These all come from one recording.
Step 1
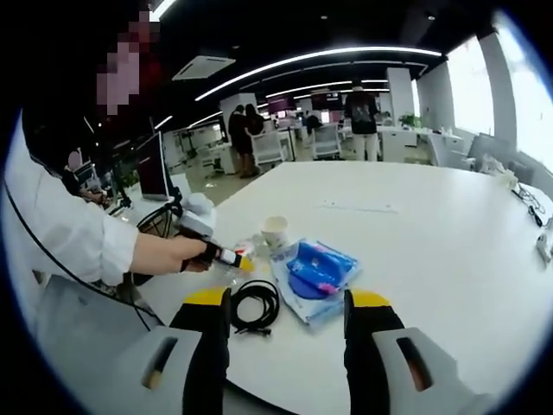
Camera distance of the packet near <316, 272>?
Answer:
0.354 meters.
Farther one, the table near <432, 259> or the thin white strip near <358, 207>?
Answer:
The thin white strip.
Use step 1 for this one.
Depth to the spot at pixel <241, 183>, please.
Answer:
3.621 meters.
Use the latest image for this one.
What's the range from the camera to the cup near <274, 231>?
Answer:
0.408 meters.
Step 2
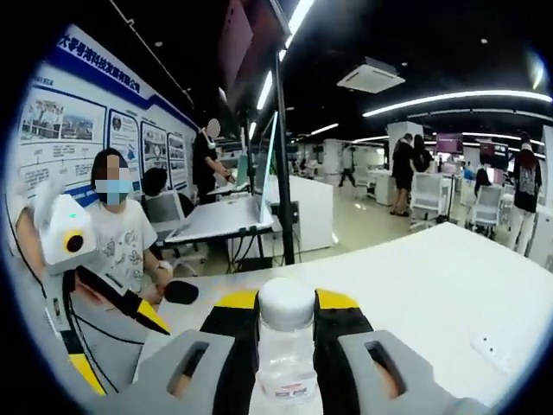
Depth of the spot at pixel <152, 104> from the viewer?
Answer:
2.001 meters.
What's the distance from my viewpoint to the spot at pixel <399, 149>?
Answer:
2.637 meters.
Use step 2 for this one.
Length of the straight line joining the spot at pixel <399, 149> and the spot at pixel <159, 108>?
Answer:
4.333 meters.
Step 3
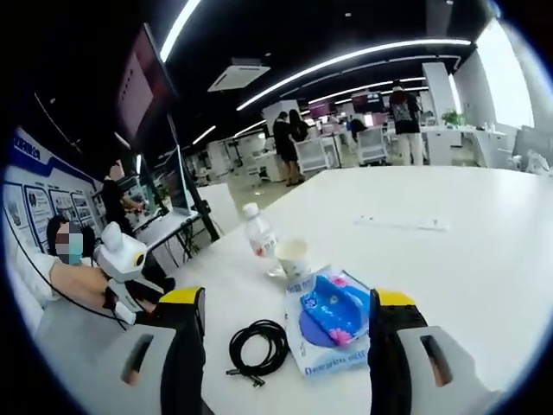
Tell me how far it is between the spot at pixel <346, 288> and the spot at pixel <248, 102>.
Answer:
5.504 meters.
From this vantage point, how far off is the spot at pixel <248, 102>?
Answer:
4.551 meters.
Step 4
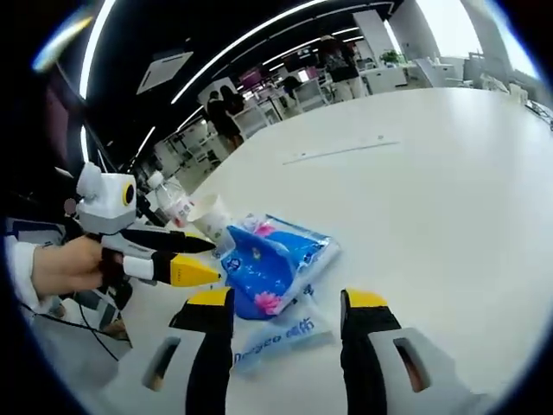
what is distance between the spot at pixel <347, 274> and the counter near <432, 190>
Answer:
0.168 meters.
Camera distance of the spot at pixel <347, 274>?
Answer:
0.177 meters.
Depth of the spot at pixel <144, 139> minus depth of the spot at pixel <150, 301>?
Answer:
3.824 meters.
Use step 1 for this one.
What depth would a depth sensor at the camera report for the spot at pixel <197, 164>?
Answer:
5.009 meters.
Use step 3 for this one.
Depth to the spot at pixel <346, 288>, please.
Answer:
0.292 meters.
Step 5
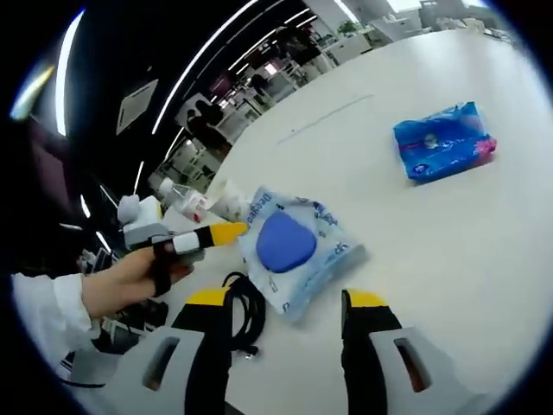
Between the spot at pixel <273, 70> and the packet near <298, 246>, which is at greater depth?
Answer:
The spot at pixel <273, 70>.
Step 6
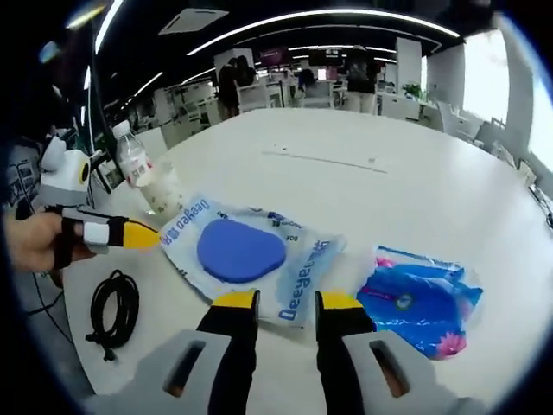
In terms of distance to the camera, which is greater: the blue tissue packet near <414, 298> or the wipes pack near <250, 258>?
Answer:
The wipes pack.
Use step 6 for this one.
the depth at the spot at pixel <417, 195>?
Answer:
0.245 meters.
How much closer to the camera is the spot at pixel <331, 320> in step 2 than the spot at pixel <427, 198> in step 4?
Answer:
0.116 meters.
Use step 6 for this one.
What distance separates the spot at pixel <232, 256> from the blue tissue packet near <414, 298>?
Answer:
0.185 meters.
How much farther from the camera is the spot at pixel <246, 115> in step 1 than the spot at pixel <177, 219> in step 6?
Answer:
2.902 meters.
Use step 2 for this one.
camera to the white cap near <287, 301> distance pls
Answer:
0.088 meters.
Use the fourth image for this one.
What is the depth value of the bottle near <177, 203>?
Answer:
0.294 meters.
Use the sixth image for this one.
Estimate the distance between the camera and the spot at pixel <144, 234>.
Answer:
0.164 meters.
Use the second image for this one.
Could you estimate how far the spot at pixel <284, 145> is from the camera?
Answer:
0.508 meters.
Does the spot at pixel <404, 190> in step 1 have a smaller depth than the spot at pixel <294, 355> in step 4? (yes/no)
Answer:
No.
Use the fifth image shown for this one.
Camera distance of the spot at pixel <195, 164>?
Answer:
4.260 meters.
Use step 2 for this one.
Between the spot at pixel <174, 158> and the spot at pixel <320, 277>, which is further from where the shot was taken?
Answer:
The spot at pixel <174, 158>.
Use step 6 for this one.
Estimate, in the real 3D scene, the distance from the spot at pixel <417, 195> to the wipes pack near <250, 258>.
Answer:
0.275 meters.
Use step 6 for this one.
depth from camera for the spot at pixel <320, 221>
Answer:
0.227 meters.
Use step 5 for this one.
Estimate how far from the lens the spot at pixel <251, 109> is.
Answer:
3.225 meters.
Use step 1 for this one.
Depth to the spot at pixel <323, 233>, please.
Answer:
0.498 meters.
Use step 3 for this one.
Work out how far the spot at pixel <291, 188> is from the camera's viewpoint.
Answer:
3.828 meters.
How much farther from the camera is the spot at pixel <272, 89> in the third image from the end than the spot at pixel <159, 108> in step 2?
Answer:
0.637 meters.
